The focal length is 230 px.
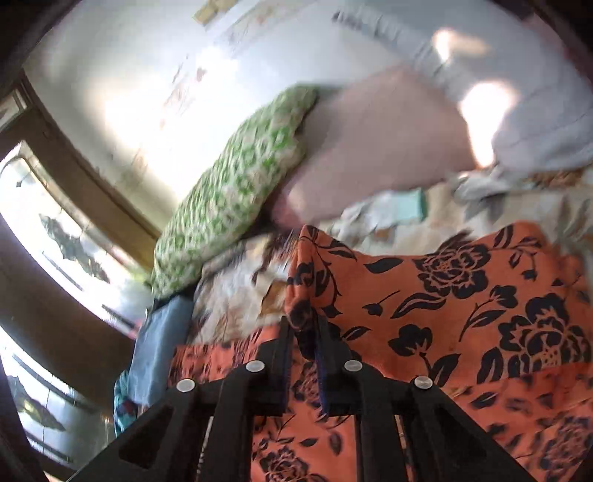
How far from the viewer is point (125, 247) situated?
0.944 metres

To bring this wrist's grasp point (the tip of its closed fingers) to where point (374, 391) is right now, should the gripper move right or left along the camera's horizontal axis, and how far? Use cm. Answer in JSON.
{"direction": "right", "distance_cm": 2.3}

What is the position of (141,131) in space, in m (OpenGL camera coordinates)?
(-0.726, 0.589, -0.718)

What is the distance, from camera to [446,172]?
1.113 ft

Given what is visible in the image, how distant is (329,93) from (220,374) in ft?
2.562

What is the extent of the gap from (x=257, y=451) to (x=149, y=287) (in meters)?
1.115

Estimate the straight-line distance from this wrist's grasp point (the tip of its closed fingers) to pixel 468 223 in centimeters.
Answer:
30.1

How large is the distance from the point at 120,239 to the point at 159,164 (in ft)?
1.489

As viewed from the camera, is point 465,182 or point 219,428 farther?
point 465,182

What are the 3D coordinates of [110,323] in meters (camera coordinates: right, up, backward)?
(-0.926, -0.305, -0.785)

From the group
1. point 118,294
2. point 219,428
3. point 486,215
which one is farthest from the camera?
point 118,294

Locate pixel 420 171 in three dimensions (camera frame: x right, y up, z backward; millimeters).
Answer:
(226, 167, -362)

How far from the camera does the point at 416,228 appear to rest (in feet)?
1.086

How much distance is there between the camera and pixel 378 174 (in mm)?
401

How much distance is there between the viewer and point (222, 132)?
707 mm

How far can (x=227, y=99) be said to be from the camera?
1.961 feet

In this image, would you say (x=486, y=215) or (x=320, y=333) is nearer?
(x=320, y=333)

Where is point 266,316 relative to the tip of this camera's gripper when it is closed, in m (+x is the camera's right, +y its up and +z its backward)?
(-0.066, -0.070, -0.290)

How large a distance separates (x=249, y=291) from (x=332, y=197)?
276mm

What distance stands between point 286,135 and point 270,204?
0.196 m

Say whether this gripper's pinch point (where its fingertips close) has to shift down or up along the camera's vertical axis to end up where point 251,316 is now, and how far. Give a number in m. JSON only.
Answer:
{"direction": "down", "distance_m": 0.076}

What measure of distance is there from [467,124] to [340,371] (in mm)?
445

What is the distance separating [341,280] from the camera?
150mm

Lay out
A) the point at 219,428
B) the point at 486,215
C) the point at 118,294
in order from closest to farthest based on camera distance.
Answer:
the point at 219,428, the point at 486,215, the point at 118,294

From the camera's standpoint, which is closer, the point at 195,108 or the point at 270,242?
the point at 270,242

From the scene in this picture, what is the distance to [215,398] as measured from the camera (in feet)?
0.204

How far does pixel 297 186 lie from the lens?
1.592 ft
